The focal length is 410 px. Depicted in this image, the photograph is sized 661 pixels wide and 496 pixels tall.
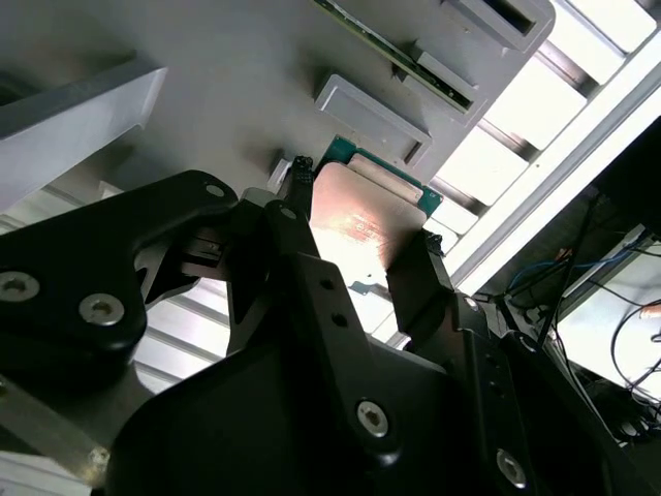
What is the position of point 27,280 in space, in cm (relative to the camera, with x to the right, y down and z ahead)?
(-4.6, 0.5, 6.2)

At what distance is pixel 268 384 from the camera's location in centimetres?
6.9

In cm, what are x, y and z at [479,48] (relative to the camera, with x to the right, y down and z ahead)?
(6.8, -9.0, 18.4)

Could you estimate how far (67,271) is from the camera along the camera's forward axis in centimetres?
6.7

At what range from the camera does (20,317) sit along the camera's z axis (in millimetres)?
57

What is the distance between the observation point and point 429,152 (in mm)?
211

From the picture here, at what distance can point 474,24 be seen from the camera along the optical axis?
0.587ft

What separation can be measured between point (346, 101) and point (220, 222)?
109 millimetres

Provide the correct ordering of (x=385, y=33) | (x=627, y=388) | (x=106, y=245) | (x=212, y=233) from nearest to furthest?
1. (x=106, y=245)
2. (x=212, y=233)
3. (x=385, y=33)
4. (x=627, y=388)

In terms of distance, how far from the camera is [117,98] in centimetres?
16.2

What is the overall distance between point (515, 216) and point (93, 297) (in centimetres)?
23.0

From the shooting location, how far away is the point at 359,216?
145 millimetres

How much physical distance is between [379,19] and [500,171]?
10.3 centimetres

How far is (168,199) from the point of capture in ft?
0.313

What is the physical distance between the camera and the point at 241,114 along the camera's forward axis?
0.203m

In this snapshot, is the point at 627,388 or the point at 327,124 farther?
the point at 627,388

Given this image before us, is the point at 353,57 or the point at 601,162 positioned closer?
the point at 353,57

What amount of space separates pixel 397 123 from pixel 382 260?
7.5 centimetres

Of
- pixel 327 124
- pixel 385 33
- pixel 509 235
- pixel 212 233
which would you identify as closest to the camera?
pixel 212 233

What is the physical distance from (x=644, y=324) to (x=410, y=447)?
1508 millimetres

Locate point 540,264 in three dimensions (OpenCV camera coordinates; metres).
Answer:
(0.655, 0.055, 1.260)

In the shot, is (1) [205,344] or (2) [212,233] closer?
(2) [212,233]

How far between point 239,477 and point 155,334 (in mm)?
270
